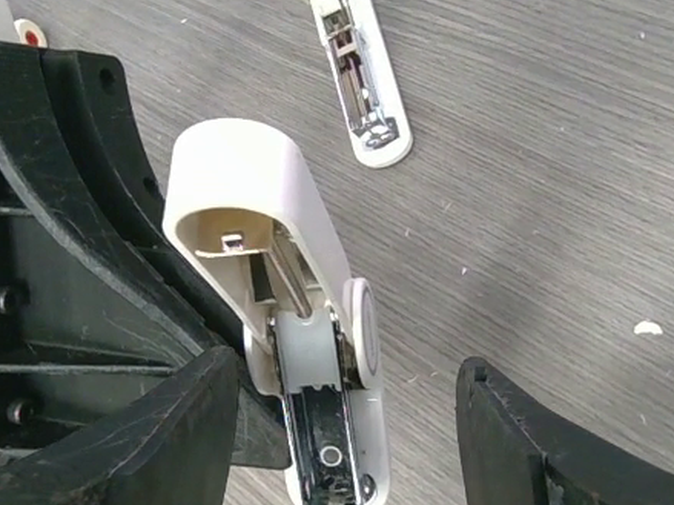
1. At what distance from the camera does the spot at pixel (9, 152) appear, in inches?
Depth: 5.9 in.
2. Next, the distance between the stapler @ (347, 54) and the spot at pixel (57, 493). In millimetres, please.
About 286 mm apart.
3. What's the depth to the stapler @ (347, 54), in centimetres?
Looks like 32.8 cm.
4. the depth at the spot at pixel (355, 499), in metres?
That's 0.156 m.
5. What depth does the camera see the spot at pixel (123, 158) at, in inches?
That's 7.3 in.
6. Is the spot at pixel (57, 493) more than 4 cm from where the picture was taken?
Yes
